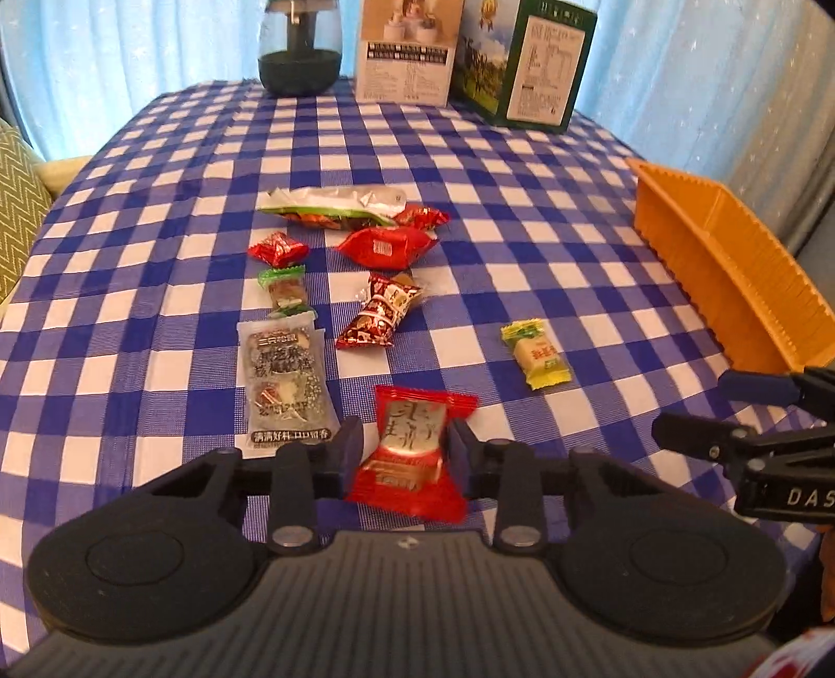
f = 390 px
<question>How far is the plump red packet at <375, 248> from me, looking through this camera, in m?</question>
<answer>The camera is 0.247 m from the plump red packet at <375, 248>.</answer>
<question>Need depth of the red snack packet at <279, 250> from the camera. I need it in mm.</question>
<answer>Depth: 238 mm.</answer>
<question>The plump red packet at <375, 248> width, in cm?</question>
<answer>About 2.7 cm.</answer>
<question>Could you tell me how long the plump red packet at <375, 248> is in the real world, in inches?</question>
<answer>Around 2.4 in, longest side.</answer>
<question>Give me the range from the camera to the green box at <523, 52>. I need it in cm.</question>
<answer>Roughly 38.1 cm from the viewpoint.</answer>
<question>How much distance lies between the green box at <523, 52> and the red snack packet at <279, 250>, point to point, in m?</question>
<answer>They're about 0.399 m apart.</answer>
